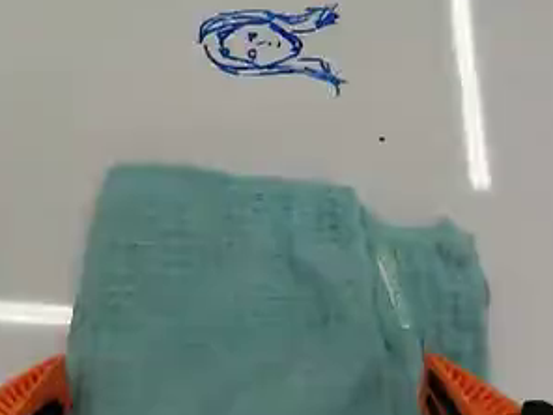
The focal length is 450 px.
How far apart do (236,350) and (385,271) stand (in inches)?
2.93

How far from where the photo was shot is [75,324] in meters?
0.18

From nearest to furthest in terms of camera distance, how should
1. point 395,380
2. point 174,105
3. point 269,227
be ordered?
point 395,380 → point 269,227 → point 174,105

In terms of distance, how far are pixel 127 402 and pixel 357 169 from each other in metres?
0.17

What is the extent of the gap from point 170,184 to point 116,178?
2.6 cm

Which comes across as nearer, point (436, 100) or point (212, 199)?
point (212, 199)

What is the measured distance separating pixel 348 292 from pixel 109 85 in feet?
0.60

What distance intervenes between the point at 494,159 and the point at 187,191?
168 millimetres

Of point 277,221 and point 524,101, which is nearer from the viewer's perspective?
point 277,221

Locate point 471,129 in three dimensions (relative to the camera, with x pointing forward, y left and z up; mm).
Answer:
(266, -108, 42)

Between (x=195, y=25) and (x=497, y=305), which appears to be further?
(x=195, y=25)

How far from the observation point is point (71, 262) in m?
0.21

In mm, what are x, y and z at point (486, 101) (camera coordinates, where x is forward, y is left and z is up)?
(276, -120, 59)

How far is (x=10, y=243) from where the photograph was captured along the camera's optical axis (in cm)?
21.5

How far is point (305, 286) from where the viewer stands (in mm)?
192

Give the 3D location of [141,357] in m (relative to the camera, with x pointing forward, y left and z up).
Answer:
(0.172, 0.055, -0.061)

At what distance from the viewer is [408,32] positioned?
29.7cm

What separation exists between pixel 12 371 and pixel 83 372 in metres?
0.05

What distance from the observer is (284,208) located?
214 mm

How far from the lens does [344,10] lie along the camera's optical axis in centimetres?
30.3

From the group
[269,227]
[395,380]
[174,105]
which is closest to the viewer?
[395,380]

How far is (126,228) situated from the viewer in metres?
0.20

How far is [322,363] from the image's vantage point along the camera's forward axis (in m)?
0.18
